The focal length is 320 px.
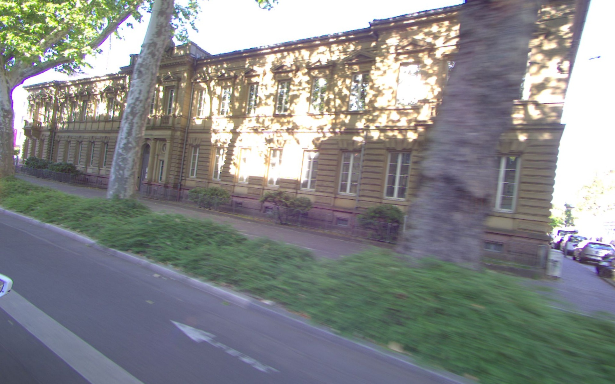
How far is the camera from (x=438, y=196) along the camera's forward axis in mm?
4396

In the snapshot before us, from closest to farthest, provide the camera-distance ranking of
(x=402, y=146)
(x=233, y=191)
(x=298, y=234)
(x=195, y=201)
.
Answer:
(x=298, y=234) < (x=402, y=146) < (x=195, y=201) < (x=233, y=191)

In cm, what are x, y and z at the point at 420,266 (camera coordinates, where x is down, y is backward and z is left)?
(85, -423, -149)

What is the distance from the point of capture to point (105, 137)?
29.6 metres

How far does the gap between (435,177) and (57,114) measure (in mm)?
43577

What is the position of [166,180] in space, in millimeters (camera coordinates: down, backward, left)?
(-1420, -23440, 10533)

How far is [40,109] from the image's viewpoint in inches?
1438

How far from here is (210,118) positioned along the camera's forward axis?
22.5m

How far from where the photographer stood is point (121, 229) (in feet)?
22.7

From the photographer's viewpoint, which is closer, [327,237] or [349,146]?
[327,237]

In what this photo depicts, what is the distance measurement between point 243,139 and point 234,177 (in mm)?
2525

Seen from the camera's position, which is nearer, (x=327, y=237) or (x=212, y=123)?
(x=327, y=237)

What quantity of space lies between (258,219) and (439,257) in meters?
14.1

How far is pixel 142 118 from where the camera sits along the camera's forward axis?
32.0 ft

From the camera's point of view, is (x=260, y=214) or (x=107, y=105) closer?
(x=260, y=214)

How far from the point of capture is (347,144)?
16.9 meters

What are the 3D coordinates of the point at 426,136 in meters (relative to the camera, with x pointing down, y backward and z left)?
(-0.94, -4.79, -1.78)

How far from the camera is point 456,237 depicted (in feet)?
14.2

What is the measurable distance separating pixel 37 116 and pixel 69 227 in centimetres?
4078

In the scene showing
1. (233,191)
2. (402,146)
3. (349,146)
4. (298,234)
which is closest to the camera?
(298,234)

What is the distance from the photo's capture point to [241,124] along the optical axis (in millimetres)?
20967

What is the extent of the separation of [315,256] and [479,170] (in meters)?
5.04

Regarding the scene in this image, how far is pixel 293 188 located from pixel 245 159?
18.8 ft
